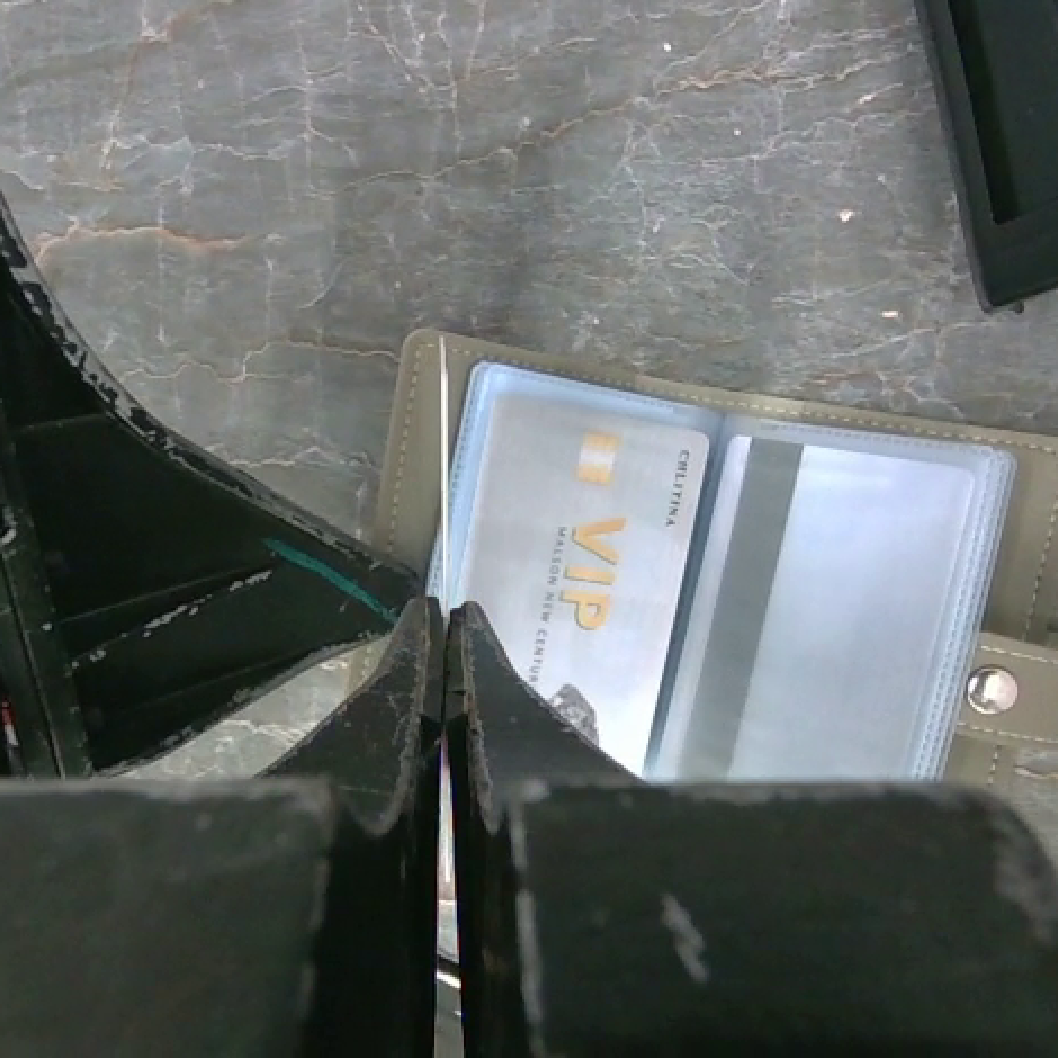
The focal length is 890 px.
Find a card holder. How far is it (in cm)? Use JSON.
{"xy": [1050, 674], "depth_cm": 17.7}
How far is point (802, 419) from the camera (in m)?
0.212
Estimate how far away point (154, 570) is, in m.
0.161
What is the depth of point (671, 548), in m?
0.207
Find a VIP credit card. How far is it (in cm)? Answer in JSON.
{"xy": [579, 478], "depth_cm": 20.4}
